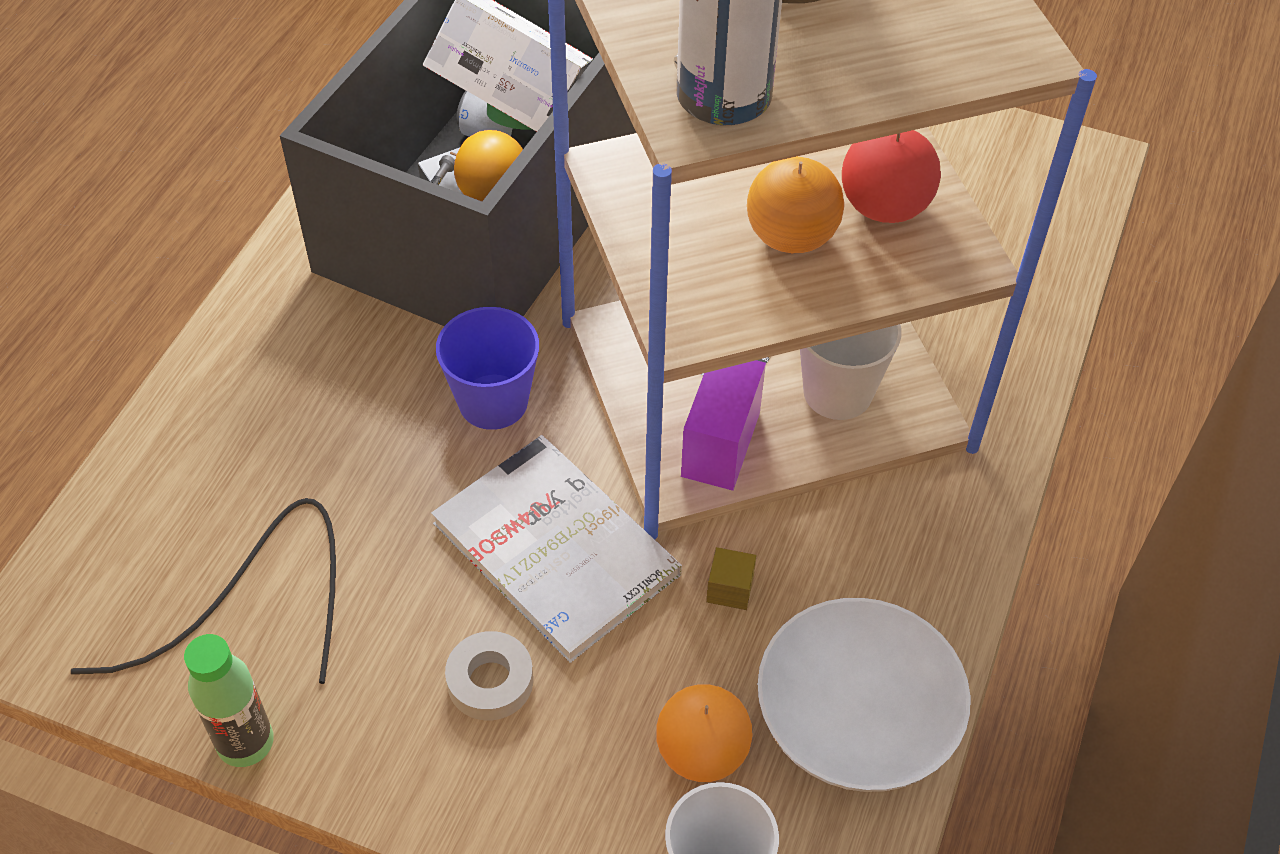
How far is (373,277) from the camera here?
4.644ft

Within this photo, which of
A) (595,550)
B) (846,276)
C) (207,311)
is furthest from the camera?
(207,311)

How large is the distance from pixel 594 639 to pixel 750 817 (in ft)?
0.713

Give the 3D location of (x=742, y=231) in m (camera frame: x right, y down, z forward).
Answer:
(0.078, -0.149, 1.203)

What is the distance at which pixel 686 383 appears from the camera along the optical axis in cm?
136.8

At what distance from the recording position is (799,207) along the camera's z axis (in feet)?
3.737

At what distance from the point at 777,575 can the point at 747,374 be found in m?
0.165

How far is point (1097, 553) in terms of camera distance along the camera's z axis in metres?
2.210

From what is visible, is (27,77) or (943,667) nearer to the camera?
(943,667)

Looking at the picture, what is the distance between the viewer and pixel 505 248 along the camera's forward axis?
133.0 centimetres

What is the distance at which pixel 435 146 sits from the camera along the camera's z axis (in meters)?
1.553

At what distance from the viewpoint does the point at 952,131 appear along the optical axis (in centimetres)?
157.8

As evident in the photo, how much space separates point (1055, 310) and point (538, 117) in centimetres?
49.9

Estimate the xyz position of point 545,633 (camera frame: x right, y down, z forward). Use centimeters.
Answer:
(-7.4, 16.1, 123.4)

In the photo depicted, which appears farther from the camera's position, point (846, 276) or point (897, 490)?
point (897, 490)

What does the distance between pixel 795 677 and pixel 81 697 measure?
543 millimetres

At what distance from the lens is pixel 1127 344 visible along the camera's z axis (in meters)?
2.435
